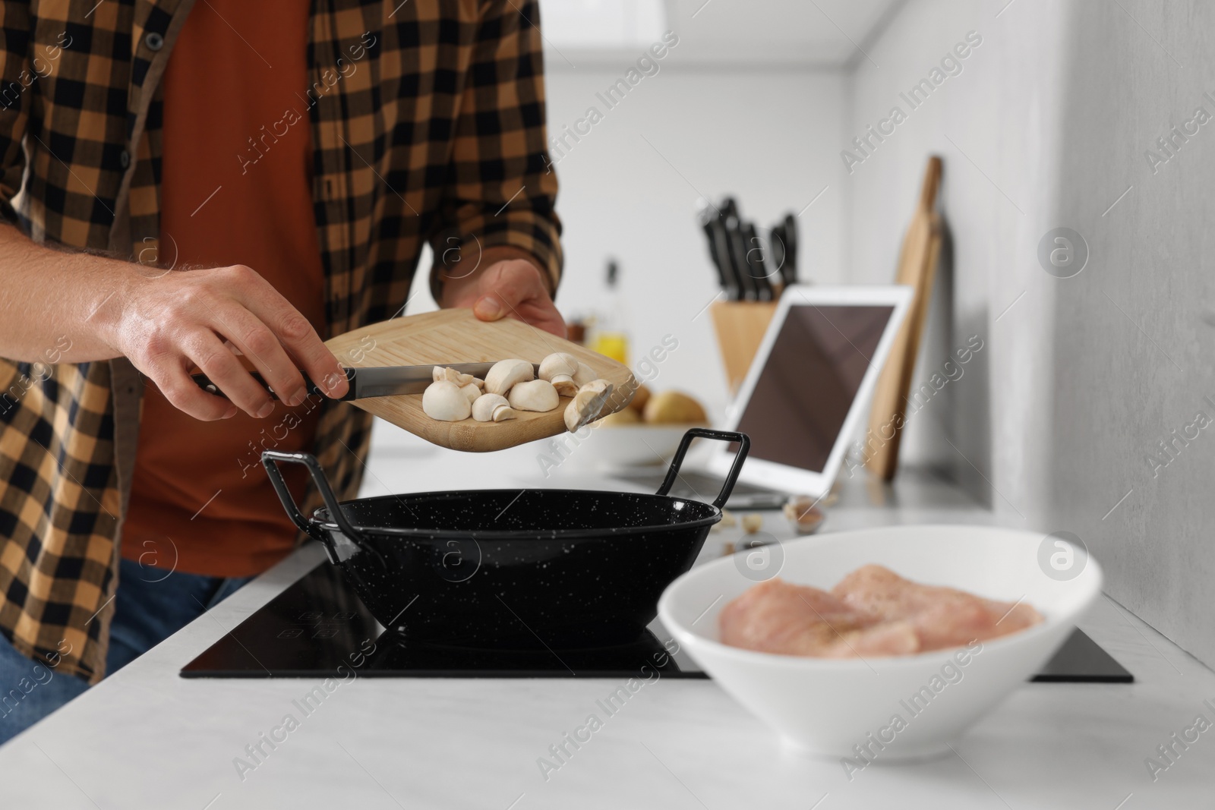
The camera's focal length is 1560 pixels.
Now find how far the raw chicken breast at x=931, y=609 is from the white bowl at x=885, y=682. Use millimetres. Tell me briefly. Around 72 mm, point to point.
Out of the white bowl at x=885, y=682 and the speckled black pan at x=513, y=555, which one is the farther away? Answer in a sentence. The more distant is the speckled black pan.
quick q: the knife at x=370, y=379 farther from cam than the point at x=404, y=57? No
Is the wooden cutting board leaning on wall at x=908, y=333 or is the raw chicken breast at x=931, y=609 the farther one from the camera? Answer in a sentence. The wooden cutting board leaning on wall, it's more distant.
